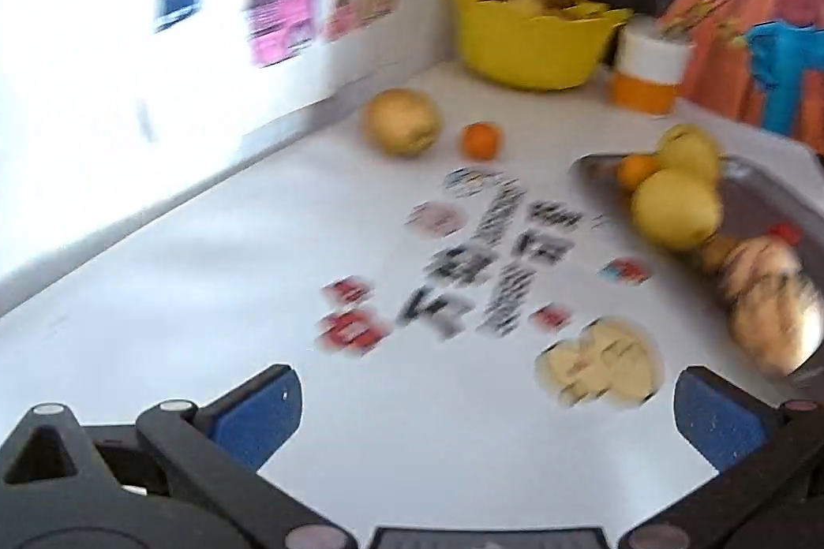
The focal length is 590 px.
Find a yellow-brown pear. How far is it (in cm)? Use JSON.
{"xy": [402, 122], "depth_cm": 42.5}
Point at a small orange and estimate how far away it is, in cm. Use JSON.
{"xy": [481, 140], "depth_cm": 46.1}
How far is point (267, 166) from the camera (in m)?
0.384
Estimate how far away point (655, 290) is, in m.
0.349
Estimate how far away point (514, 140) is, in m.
0.523
